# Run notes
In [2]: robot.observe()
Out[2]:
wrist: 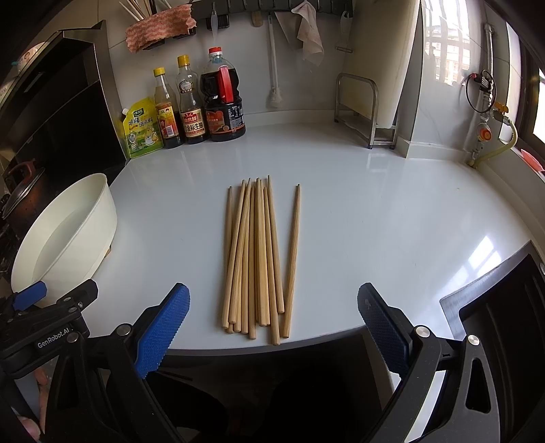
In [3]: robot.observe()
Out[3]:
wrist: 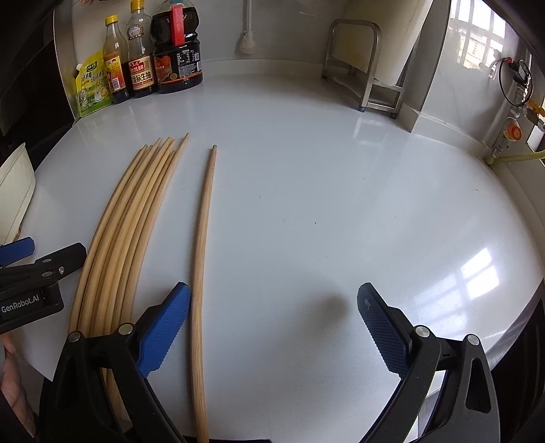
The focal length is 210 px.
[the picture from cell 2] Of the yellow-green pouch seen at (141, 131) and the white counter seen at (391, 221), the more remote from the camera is the yellow-green pouch.
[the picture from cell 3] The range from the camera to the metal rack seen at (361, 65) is 0.25 metres.
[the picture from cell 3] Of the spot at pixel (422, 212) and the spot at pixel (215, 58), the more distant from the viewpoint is the spot at pixel (215, 58).
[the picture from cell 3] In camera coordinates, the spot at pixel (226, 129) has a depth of 0.22 metres.
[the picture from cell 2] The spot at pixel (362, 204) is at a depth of 0.30 metres.
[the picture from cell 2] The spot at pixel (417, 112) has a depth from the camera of 0.33 metres.
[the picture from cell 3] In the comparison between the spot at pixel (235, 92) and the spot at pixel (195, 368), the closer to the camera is the spot at pixel (195, 368).
